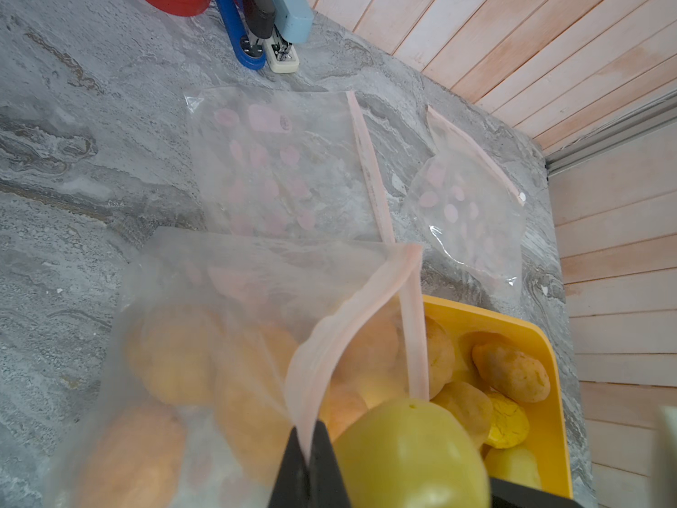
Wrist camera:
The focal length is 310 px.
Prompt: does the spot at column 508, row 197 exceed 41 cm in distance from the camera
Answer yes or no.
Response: yes

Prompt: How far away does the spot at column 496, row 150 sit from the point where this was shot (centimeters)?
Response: roughly 61.1 cm

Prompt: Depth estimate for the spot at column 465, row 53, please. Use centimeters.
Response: roughly 51.4 cm

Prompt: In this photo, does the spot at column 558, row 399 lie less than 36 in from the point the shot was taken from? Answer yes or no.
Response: yes

